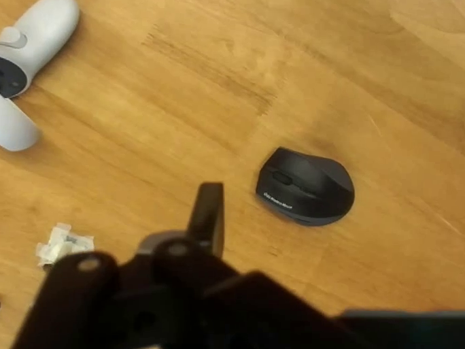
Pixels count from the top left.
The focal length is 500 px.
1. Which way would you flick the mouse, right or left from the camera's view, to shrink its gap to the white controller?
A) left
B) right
A)
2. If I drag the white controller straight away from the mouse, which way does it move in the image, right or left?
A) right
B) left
B)
